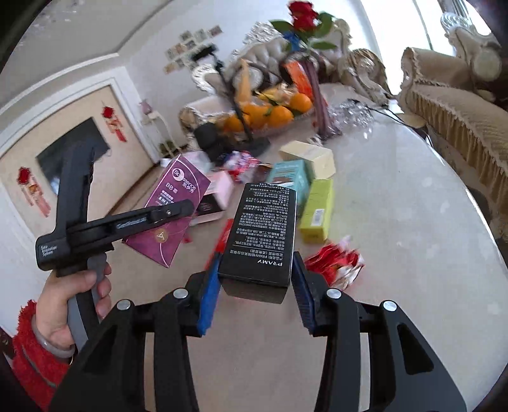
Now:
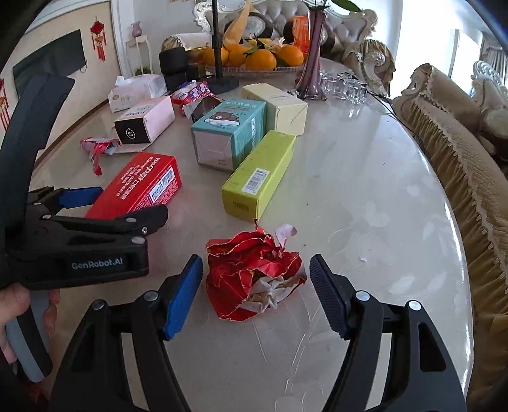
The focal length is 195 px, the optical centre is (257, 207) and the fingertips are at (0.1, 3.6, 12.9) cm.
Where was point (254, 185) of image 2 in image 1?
[318, 220]
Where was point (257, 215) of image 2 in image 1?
[324, 237]
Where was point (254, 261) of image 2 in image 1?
[332, 259]
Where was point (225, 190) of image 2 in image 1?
[301, 229]
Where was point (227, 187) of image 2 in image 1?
[301, 226]
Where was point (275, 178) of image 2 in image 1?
[329, 211]
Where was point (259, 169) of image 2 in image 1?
[317, 209]
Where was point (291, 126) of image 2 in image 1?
[326, 170]
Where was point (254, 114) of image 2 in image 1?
[299, 172]
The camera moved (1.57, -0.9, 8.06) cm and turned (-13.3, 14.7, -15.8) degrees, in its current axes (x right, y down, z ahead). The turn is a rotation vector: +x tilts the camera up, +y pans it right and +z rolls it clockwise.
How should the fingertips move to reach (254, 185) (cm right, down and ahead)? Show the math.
Same point in image 1: (318, 220)
Lens distortion: too large to triangulate
Depth by eye ≈ 13.6 cm
Right of the camera = (x − centre x) × depth ÷ focal length = (254 − 257) × 13.6 ÷ 195 = -0.2 cm
Down from the camera = (y − centre y) × depth ÷ focal length = (185 − 207) × 13.6 ÷ 195 = -1.5 cm
Offset = (right, down, depth) − fingertips = (-0.2, -1.5, 13.6) − (0.1, 3.6, 12.9) = (-0.3, -5.1, 0.7) cm
Between the fingers? no
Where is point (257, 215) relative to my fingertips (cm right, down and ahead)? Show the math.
Same point in image 1: (324, 237)
Lens distortion: too large to triangulate
Depth by eye ≈ 14.1 cm
Right of the camera = (x − centre x) × depth ÷ focal length = (257 − 257) × 14.1 ÷ 195 = 0.0 cm
Down from the camera = (y − centre y) × depth ÷ focal length = (215 − 207) × 14.1 ÷ 195 = 0.6 cm
Offset = (right, down, depth) − fingertips = (0.0, 0.6, 14.1) − (0.1, 3.6, 12.9) = (-0.1, -3.0, 1.2) cm
Between the fingers? no
